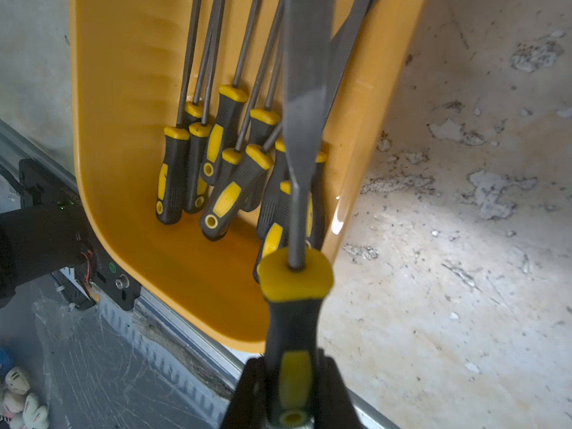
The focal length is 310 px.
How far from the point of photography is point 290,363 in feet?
0.26

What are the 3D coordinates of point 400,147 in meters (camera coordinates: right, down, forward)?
(0.057, -0.032, 0.154)

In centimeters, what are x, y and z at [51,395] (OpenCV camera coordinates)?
(-35.6, 25.5, 46.1)

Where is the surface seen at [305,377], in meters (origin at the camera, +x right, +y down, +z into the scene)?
(0.005, 0.040, 0.081)

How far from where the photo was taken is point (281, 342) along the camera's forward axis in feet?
0.26

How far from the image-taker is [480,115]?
5.37 inches

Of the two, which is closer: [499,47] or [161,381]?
[499,47]

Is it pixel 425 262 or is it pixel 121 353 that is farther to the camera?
pixel 121 353

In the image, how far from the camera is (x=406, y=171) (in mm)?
156

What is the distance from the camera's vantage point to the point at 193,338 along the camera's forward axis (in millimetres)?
270

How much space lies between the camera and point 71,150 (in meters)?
0.29

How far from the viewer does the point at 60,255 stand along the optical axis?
0.28m

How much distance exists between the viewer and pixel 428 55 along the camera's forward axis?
0.14 meters

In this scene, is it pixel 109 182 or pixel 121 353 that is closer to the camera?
pixel 109 182

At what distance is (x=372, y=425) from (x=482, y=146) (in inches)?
6.87

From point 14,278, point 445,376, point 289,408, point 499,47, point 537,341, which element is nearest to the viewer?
point 289,408

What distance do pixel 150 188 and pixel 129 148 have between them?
2.8 cm

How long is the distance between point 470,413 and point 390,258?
92 mm

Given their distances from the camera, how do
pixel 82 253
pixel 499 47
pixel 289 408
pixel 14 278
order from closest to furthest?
pixel 289 408 < pixel 499 47 < pixel 14 278 < pixel 82 253

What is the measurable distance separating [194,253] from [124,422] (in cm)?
30.5

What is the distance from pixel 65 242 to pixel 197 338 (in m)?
0.15

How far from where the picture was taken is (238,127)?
187 mm

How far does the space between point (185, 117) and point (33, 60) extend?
0.21m
